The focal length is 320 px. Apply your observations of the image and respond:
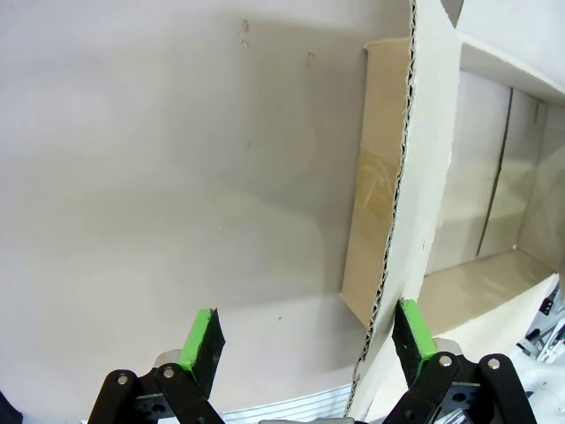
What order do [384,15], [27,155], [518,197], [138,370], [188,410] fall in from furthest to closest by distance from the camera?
[518,197] > [138,370] > [384,15] > [27,155] > [188,410]

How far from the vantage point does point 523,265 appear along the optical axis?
0.38 m

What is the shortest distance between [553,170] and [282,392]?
502mm

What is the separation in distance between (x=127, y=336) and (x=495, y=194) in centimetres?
47.1

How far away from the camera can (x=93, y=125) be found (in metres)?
0.20

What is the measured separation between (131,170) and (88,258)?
86 mm

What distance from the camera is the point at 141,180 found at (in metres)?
0.23

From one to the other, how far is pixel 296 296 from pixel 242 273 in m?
0.07

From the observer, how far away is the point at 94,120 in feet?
0.65

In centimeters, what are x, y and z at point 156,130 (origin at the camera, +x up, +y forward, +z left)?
(6.3, 21.7, 9.2)

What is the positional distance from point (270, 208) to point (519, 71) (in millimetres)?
249

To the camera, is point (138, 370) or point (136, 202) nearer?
point (136, 202)

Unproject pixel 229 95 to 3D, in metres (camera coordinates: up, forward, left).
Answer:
(0.089, 0.224, 0.040)

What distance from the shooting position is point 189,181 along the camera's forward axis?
239mm

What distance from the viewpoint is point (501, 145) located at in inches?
13.27

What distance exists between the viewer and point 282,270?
29.9cm

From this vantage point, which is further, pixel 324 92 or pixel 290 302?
pixel 290 302

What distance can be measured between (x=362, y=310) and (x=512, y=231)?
12.66 inches

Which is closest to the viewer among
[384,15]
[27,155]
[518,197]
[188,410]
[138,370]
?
[188,410]

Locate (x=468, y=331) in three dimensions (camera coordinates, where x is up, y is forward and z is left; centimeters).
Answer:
(-12.2, 28.6, -19.7)

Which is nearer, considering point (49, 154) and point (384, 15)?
point (49, 154)

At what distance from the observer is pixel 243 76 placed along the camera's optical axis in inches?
8.73

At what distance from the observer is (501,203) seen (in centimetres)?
37.8
